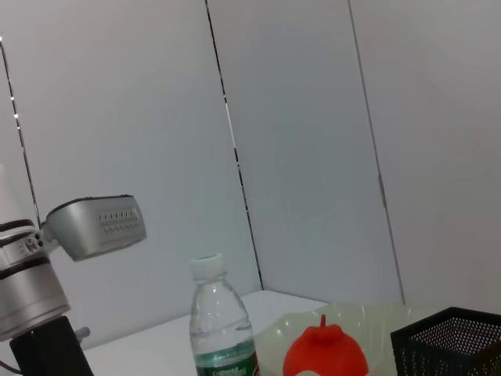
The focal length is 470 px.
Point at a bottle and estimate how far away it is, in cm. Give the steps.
Location: (223, 321)
Endpoints: (189, 322), (247, 313)
Size in pixels = √((247 − 189)² + (322 − 313)²) = 59 px
True size ≈ 5.5 cm
Depth = focal length × true size / size in pixels = 470 × 5.5 / 59 = 43.8 cm
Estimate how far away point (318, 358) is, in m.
0.477
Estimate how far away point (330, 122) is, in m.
0.752
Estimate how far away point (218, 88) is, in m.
1.011
